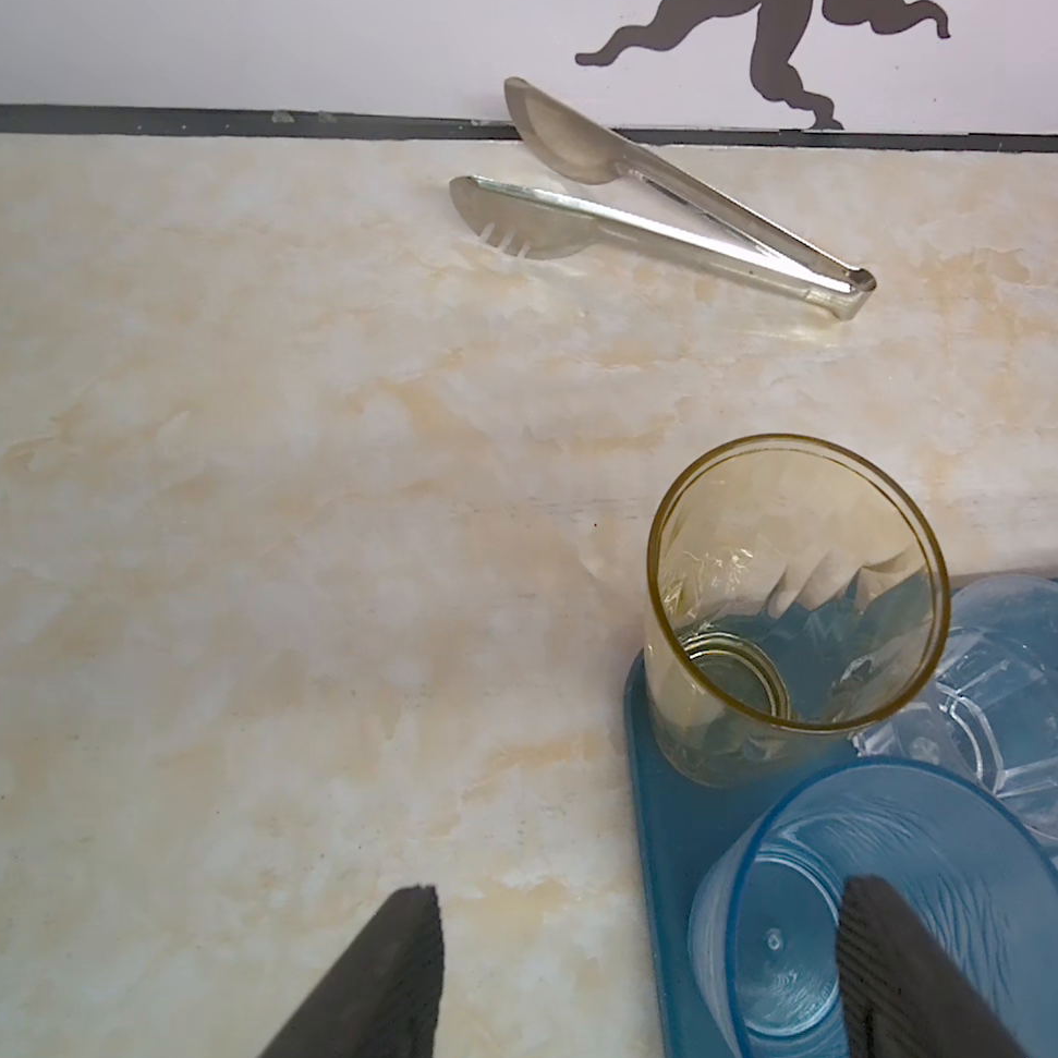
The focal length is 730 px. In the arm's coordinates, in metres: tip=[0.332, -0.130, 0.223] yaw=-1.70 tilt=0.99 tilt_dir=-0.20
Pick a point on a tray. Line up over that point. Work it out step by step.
Tray: at (691, 821)
Spot straight below the gripper: (574, 947)
Gap right in the picture ≈ 0.045 m
Gap up in the picture ≈ 0.042 m
Picture right, in the arm's axes = (cos(yaw), sin(yaw)) = (cos(-1.70), sin(-1.70)) = (-0.129, -0.992)
Picture up, in the arm's axes = (-sin(yaw), cos(yaw)) = (0.992, -0.129)
Move = gap right × picture right + gap up × picture up = 0.045 × (-0.129, -0.992) + 0.042 × (0.992, -0.129) = (0.036, -0.050) m
Target = tip + move = (0.332, -0.130) + (0.036, -0.050) = (0.368, -0.180) m
Length of the move = √(0.036² + (-0.050)²) = 0.062 m
Lined up to begin with (within 0.02 m)? 0.062 ≥ 0.02, so no
